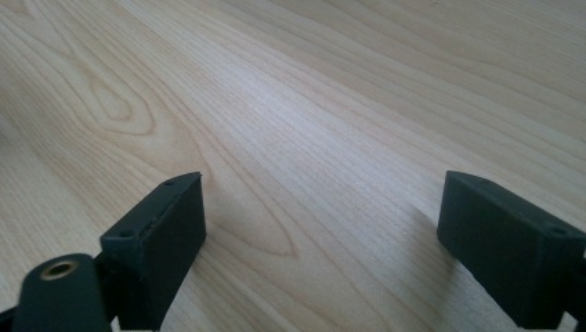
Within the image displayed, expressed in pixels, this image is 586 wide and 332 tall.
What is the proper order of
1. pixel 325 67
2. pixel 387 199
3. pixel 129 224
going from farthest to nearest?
pixel 325 67 → pixel 387 199 → pixel 129 224

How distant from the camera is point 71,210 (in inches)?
4.22

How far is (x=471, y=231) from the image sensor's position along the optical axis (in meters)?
0.074

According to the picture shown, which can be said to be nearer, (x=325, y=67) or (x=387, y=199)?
(x=387, y=199)

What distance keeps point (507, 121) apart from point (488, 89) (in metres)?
0.018

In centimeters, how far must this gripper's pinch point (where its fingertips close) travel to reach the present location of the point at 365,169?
2.0

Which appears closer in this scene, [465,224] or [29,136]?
[465,224]

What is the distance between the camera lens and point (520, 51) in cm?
14.6

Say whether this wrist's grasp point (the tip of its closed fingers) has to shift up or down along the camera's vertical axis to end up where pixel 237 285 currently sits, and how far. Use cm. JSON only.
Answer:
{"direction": "down", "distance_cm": 3.1}

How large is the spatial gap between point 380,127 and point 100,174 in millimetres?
112

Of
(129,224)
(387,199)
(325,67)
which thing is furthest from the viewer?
(325,67)

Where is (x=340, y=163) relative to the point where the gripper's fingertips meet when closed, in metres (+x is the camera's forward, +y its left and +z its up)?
(0.003, -0.010, 0.007)

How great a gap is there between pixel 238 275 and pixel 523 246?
7.6 cm

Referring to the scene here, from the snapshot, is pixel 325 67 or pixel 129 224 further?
pixel 325 67

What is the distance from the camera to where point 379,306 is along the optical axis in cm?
9.1

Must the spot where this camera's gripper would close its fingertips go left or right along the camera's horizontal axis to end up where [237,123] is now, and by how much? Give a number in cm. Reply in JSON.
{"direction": "left", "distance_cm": 3.2}

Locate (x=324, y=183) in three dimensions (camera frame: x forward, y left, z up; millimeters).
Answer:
(112, -12, -6)

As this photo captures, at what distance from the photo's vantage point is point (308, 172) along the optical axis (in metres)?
0.114

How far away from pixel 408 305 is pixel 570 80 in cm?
13.0

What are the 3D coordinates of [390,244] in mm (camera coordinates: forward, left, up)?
(101, -33, -26)

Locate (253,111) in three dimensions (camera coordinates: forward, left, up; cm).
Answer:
(12.9, 1.7, 2.3)

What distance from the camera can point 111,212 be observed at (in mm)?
107

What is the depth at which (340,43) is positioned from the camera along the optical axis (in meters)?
0.150

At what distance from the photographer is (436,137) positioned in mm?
121

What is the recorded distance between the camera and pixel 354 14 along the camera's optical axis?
16.1 centimetres

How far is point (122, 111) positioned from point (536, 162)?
17.1 cm
